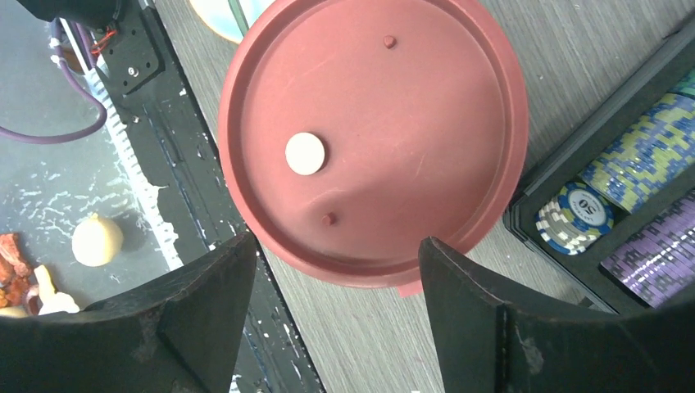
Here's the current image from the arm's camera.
How far into the scene is the surface at (47, 178), counting from the camera?
(A) 29.7 centimeters
(B) 47.9 centimeters
(C) 77.3 centimeters
(D) 124.7 centimeters
Answer: B
What's the z-distance of the surface at (84, 243) from the camera?
(A) 41.5 centimeters
(B) 67.0 centimeters
(C) 108.1 centimeters
Answer: A
depth from camera for the surface at (253, 97)
(A) 9.0 centimeters
(B) 18.2 centimeters
(C) 2.2 centimeters
(D) 4.4 centimeters
Answer: B
